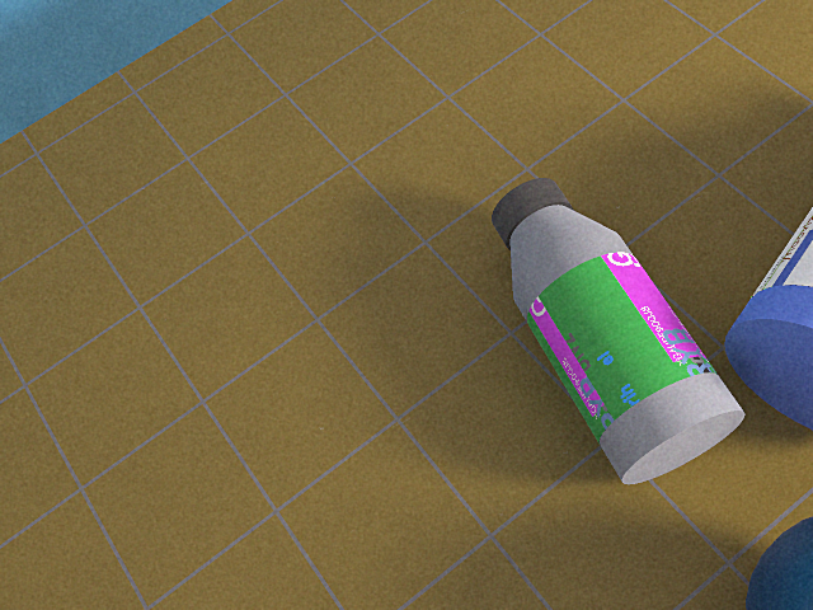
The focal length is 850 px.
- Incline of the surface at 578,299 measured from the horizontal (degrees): 22 degrees
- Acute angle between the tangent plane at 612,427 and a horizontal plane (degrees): 59 degrees
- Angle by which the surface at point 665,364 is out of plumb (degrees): 81 degrees
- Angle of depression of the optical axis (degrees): 61 degrees
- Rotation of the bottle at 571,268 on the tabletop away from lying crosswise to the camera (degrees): 66 degrees
